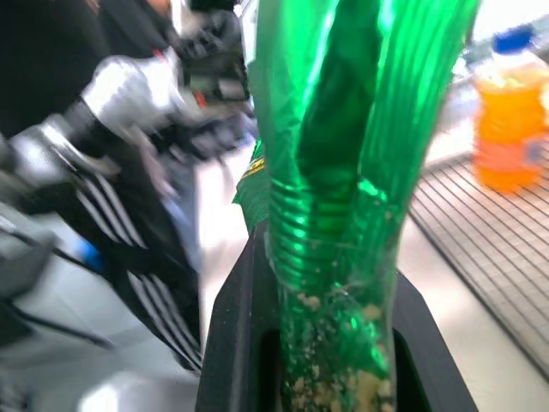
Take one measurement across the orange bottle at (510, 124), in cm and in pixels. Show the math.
Real size ≈ 15.8 cm
Opposite edges: (509, 193), (513, 29)
Size in pixels = √((513 − 509)² + (193 − 29)²) = 164 px
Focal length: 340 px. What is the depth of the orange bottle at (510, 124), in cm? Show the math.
Depth = focal length × real size / size in pixels = 340 × 15.8 / 164 = 32.8 cm
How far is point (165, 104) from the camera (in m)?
0.32
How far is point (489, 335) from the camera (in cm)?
24.4
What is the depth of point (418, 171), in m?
0.05
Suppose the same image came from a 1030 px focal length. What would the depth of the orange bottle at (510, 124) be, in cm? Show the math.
Depth = focal length × real size / size in pixels = 1030 × 15.8 / 164 = 99.2 cm
